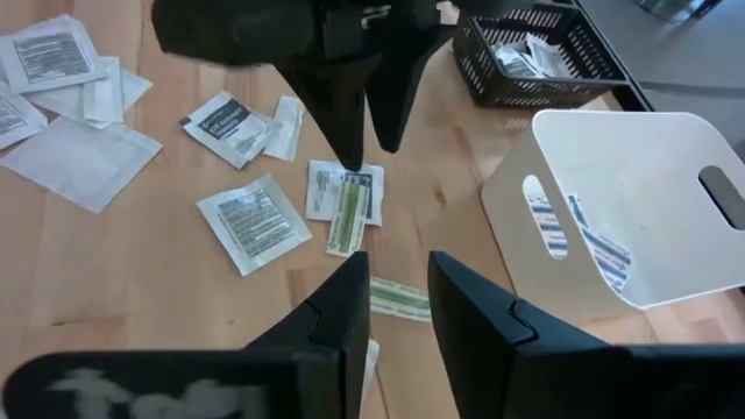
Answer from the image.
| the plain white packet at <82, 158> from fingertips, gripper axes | left: 19.2 centimetres, up: 0.1 centimetres, forward: 13.6 centimetres |
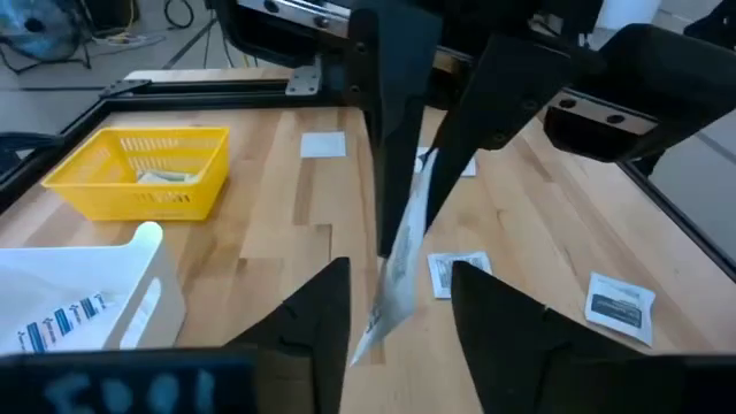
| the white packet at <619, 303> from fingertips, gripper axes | right: 19.8 centimetres, down: 12.4 centimetres, forward: 17.0 centimetres |
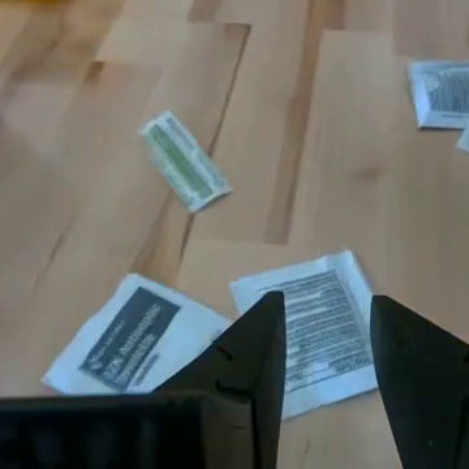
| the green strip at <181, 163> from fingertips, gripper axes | left: 6.5 centimetres, up: 2.0 centimetres, forward: 10.7 centimetres |
